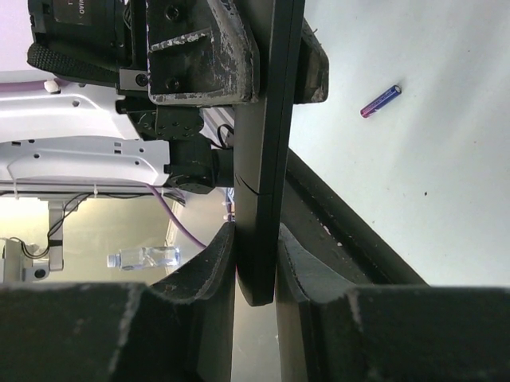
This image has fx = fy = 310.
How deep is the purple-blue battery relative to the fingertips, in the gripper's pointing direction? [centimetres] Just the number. 17.3
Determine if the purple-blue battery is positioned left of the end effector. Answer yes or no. No
